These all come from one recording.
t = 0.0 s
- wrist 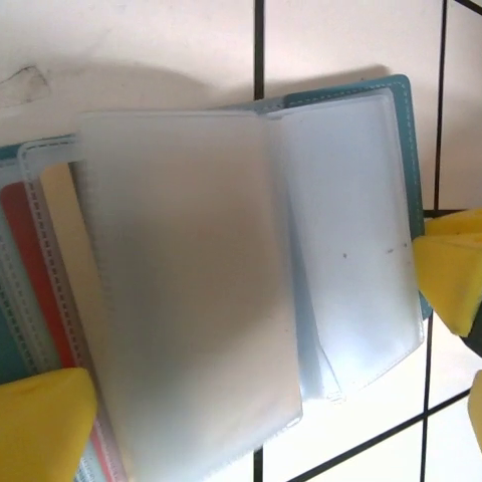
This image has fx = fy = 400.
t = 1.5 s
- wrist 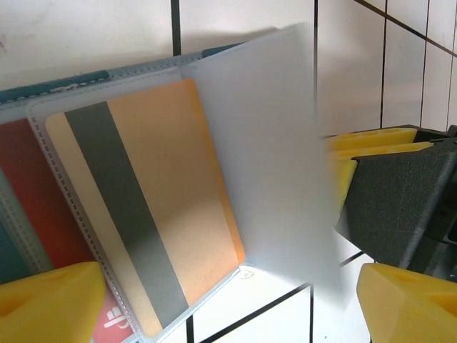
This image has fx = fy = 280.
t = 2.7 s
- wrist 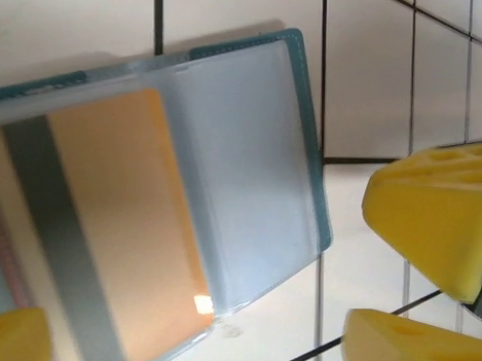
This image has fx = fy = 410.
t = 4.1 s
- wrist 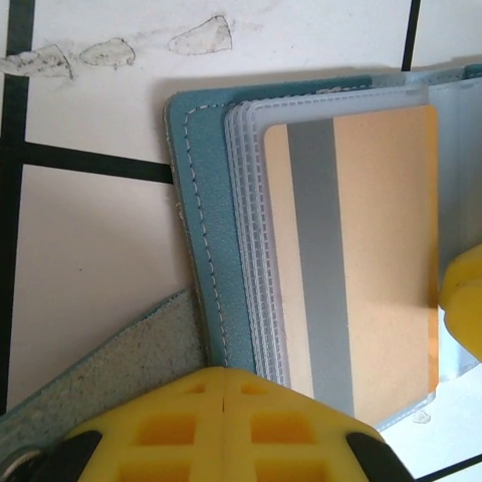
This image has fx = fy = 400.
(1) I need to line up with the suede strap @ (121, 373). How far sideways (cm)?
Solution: 2.2 cm left
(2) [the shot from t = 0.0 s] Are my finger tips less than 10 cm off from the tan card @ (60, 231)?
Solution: Yes
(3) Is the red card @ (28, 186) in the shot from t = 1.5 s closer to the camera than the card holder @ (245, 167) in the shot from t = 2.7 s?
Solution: Yes
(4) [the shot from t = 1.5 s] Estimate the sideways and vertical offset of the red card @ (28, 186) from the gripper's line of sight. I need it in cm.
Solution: 6.1 cm left, 3.1 cm up
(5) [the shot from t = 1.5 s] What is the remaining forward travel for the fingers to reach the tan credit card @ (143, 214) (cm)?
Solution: 1.7 cm
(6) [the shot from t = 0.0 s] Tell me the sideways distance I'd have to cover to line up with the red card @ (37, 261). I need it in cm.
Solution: 5.5 cm left
